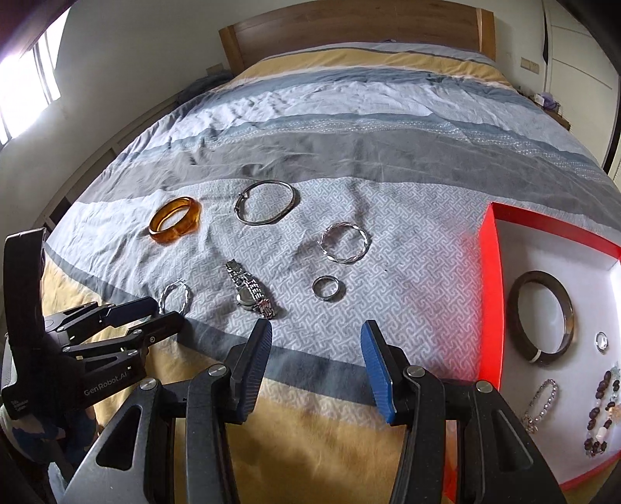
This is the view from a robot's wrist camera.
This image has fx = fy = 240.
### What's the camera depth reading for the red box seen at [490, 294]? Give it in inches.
In camera coordinates, the red box seen at [490, 294] has a depth of 4.9 inches.

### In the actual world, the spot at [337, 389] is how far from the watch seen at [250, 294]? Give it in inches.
The 3D distance between the spot at [337, 389] and the watch seen at [250, 294] comes to 3.9 inches.

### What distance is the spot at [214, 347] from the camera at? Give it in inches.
As far as I can tell, the spot at [214, 347] is 6.3 inches from the camera.

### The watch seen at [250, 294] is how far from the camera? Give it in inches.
The camera sees the watch seen at [250, 294] at a depth of 7.3 inches.

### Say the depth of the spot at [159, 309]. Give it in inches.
From the viewpoint of this photo, the spot at [159, 309] is 7.4 inches away.

